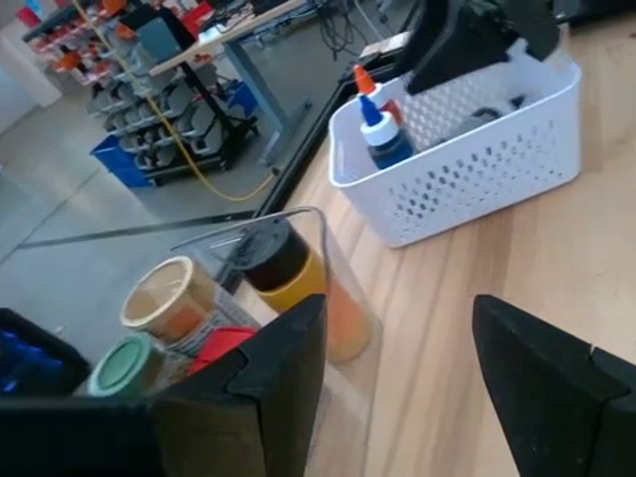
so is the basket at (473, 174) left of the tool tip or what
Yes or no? no
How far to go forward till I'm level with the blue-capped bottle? 9.9 in
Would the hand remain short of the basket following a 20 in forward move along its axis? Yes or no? no
